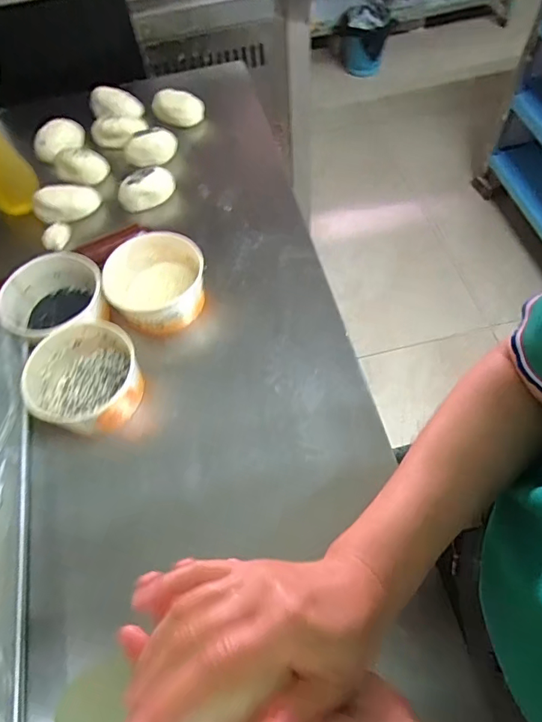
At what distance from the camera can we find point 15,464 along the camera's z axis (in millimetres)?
548

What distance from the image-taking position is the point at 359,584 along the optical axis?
26.6cm

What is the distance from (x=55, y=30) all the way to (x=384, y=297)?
118.8 cm

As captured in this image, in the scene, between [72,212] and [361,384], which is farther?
[72,212]

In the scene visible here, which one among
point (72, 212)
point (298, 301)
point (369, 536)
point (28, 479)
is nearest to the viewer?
point (369, 536)

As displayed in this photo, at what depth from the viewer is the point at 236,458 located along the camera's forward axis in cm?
56.1

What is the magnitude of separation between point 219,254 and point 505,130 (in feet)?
5.79

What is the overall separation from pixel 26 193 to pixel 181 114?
324 mm

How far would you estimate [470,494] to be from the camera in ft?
1.02

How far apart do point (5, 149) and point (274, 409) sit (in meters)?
0.59

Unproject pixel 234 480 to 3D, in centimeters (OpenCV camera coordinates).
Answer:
(-4.2, 13.9, 55.2)

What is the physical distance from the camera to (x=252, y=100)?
3.731ft

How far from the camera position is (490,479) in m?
0.32

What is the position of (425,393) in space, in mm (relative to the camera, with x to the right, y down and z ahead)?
(511, 108, 1561)

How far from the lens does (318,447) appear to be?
562 millimetres

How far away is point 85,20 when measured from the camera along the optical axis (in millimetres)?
1019

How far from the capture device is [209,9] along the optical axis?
1160mm

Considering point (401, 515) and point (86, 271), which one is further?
point (86, 271)

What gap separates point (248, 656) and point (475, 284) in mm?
1710

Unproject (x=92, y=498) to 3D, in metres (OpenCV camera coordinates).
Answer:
(-0.205, 0.158, 0.542)

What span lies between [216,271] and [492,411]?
1.593 feet

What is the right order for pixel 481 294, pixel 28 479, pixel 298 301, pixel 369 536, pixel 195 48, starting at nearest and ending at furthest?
pixel 369 536, pixel 28 479, pixel 298 301, pixel 195 48, pixel 481 294

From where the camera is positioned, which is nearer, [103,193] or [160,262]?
[160,262]
